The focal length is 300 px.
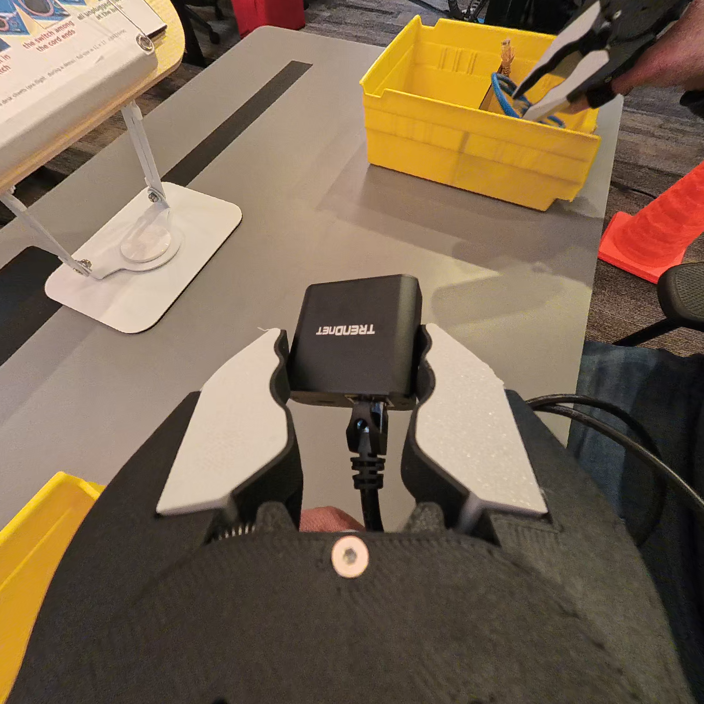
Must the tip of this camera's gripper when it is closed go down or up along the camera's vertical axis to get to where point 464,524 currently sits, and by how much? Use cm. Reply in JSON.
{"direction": "down", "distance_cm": 4.7}

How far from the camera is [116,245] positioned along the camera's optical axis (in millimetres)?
386

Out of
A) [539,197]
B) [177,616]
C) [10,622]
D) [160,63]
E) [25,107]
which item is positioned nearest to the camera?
[177,616]

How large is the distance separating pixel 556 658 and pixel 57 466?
1.310 feet

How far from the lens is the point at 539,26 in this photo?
198.2cm

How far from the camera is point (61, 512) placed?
19.3 centimetres

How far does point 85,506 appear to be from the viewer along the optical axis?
205 mm

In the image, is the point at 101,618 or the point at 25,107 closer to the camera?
the point at 101,618

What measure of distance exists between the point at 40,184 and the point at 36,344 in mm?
1887

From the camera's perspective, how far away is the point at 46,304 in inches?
14.19

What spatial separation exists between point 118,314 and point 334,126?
44.5cm

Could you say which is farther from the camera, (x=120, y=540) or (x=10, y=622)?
(x=10, y=622)

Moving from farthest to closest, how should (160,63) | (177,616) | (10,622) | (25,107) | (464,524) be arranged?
(160,63), (25,107), (10,622), (464,524), (177,616)

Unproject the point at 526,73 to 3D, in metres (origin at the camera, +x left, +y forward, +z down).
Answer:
(-0.255, 0.433, -0.408)

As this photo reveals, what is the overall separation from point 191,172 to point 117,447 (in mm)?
410

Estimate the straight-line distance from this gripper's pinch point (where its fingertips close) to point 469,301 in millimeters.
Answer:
256

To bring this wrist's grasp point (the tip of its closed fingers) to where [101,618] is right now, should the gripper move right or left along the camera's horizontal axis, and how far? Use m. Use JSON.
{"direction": "left", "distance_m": 0.039}

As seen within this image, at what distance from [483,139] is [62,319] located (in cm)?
54.4

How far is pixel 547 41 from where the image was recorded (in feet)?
1.313

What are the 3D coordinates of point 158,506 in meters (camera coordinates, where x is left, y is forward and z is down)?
(0.039, 0.060, 0.031)

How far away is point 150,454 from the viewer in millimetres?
71

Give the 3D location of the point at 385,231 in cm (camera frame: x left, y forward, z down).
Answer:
(-4.6, 40.0, -16.3)

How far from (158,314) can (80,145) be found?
6.968 ft

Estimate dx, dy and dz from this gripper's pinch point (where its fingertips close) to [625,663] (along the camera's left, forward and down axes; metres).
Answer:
(-0.038, -0.101, 0.054)

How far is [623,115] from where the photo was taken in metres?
1.683

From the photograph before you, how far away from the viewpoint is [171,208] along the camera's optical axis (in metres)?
0.420

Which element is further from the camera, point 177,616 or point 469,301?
point 469,301
